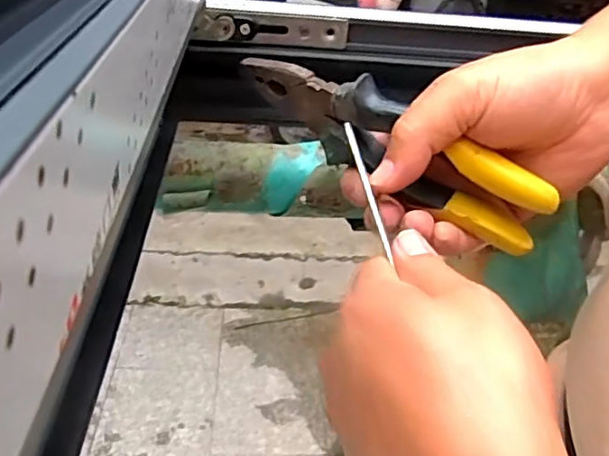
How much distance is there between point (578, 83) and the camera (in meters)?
0.303

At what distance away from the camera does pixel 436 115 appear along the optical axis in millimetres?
305

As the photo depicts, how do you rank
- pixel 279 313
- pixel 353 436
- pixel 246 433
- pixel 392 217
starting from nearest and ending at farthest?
pixel 353 436 → pixel 392 217 → pixel 246 433 → pixel 279 313

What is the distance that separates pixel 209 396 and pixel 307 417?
28.3 centimetres

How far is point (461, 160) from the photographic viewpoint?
0.323 meters

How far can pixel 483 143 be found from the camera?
32.0cm

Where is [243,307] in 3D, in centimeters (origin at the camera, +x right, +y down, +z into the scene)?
(-20.8, 27.1, 205.7)

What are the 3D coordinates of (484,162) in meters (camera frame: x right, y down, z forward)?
(0.095, -0.034, 0.320)

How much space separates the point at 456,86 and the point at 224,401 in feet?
5.067

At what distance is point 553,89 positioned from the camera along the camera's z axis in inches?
11.77

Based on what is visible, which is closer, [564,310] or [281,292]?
[564,310]

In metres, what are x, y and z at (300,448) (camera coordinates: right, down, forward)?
(-0.009, 0.577, 1.587)

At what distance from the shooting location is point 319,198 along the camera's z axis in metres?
0.413

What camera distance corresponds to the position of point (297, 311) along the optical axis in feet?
6.734

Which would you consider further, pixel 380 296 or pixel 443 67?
pixel 443 67

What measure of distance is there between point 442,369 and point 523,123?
0.489 ft

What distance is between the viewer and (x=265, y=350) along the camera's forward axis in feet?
6.235

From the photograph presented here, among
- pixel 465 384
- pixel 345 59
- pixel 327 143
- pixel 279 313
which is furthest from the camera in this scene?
pixel 279 313

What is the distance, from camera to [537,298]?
0.460m

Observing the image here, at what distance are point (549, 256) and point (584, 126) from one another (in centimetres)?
15.2

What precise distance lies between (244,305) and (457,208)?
1.774 metres

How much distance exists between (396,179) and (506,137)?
0.201ft

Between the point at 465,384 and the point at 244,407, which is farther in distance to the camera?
the point at 244,407
